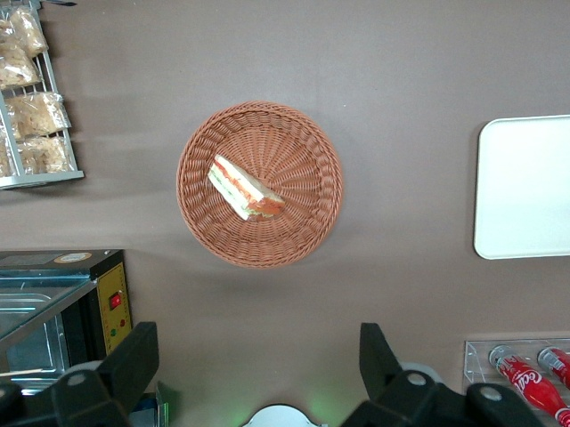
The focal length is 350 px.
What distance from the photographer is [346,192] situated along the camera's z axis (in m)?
0.66

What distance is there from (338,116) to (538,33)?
368 mm

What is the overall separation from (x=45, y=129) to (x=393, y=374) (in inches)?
27.65

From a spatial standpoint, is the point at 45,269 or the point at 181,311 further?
the point at 181,311

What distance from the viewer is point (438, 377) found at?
73.1 cm

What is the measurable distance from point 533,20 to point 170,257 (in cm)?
78.8

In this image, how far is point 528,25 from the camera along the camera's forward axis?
0.60 metres

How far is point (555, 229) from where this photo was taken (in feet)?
2.17

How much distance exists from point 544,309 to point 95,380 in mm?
838

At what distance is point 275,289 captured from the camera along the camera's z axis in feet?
2.30

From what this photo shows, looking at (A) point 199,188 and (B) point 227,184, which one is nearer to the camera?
(B) point 227,184

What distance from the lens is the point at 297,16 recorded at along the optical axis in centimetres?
60.2

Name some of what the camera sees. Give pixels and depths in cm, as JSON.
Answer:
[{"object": "sandwich", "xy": [244, 188], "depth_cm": 55.5}, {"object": "round reddish-brown basket", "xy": [312, 227], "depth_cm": 64.4}, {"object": "tray", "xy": [525, 187], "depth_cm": 64.7}]

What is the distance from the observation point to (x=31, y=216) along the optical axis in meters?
0.69

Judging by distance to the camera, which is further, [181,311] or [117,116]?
[181,311]

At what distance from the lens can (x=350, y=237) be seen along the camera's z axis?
677 millimetres

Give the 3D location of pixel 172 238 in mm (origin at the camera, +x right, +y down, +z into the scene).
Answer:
(-229, 41, 687)

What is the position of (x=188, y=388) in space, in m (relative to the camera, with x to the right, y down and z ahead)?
(-0.217, 0.373, 0.752)
